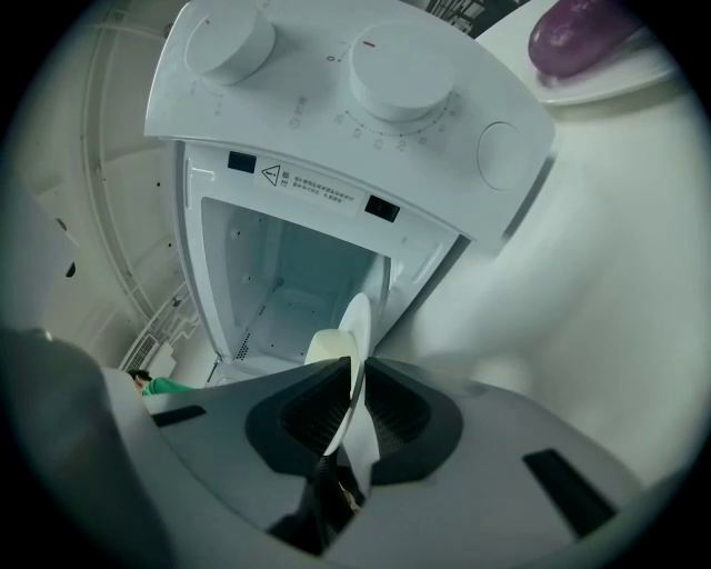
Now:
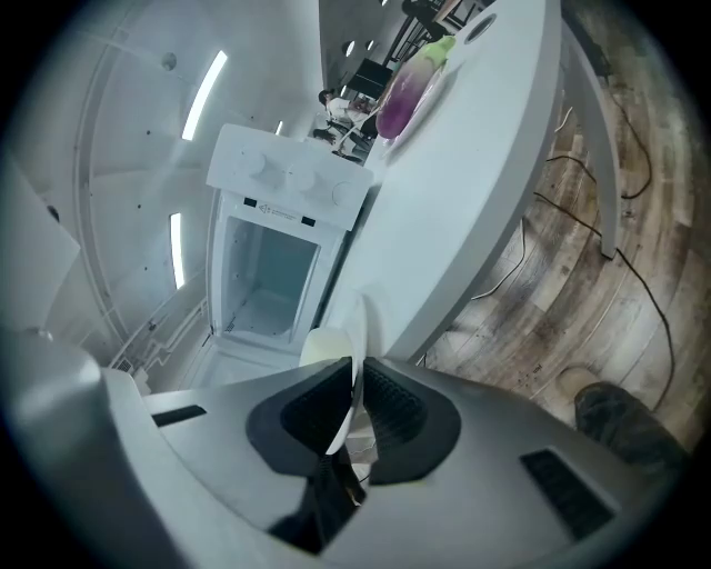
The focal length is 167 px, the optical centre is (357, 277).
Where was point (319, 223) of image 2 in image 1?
[406, 215]
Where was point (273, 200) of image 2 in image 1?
[297, 150]
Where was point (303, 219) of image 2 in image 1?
[371, 203]
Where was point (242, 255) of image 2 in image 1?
[254, 249]
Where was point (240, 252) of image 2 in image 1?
[250, 247]
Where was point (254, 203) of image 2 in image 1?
[252, 165]
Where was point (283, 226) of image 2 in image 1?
[321, 217]
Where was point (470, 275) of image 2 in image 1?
moved
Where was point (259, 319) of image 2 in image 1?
[281, 333]
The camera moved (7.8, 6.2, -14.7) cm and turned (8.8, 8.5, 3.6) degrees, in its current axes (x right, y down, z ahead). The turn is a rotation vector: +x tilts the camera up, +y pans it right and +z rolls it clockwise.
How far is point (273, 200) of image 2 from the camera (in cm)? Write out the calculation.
Same point in image 1: (297, 150)
Lens distortion: too large to triangulate
Estimated depth ≈ 21.4 cm
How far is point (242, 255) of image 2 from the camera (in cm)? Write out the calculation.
Same point in image 1: (254, 249)
Lens distortion: too large to triangulate
Estimated depth ≈ 40.3 cm
